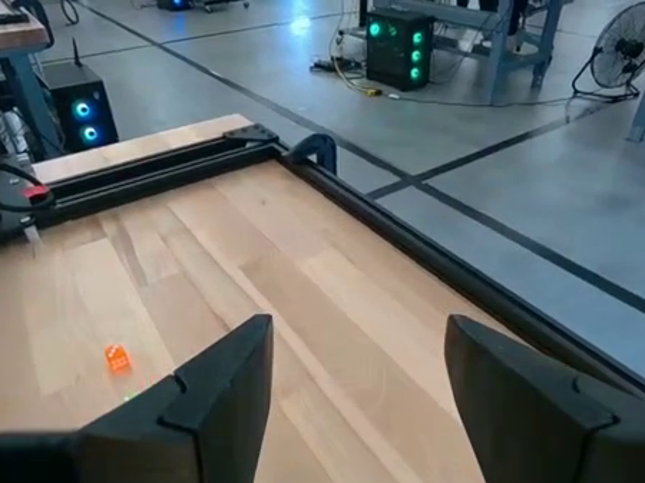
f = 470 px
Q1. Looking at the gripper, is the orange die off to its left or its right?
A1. left

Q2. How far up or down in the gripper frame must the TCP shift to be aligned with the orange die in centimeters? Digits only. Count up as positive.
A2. -14.5

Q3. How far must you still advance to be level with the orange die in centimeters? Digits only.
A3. 21.7

